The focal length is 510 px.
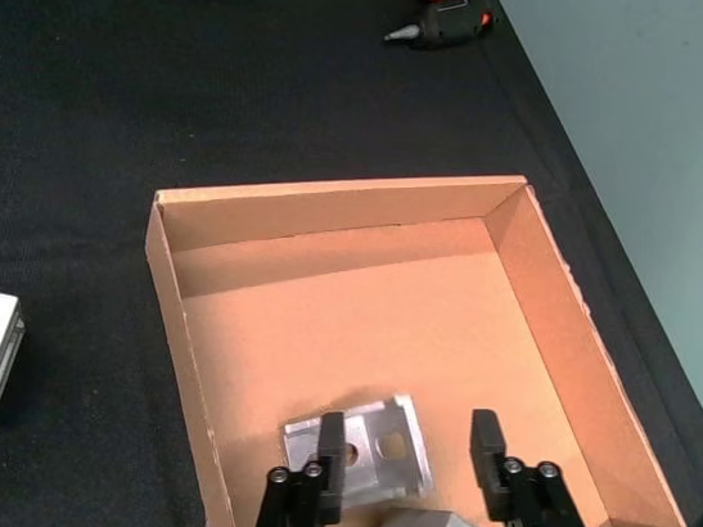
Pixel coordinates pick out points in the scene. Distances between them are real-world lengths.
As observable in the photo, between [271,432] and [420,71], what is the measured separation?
262 mm

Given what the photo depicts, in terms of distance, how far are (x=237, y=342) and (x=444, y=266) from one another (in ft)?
0.410

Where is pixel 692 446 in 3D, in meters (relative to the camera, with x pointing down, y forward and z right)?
(0.119, 0.318, 0.221)

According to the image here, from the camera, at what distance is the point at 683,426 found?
322 mm

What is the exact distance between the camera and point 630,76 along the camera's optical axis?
0.622 m

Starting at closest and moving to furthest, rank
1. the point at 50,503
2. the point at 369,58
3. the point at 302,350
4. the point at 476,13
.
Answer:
the point at 50,503 → the point at 302,350 → the point at 369,58 → the point at 476,13

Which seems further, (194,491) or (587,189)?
(587,189)

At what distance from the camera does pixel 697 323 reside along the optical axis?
1.910ft

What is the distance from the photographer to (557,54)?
2.326ft

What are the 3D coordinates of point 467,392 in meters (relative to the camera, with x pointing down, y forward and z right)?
(0.066, 0.255, 0.059)

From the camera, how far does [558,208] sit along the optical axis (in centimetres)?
35.6

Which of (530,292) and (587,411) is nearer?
(587,411)

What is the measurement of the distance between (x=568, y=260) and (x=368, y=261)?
6.29 inches

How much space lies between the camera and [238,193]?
197 mm

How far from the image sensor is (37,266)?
0.193 m

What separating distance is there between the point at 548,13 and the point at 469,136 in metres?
0.503

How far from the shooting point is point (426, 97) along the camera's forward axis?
34.1 cm

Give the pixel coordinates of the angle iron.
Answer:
[368,446]
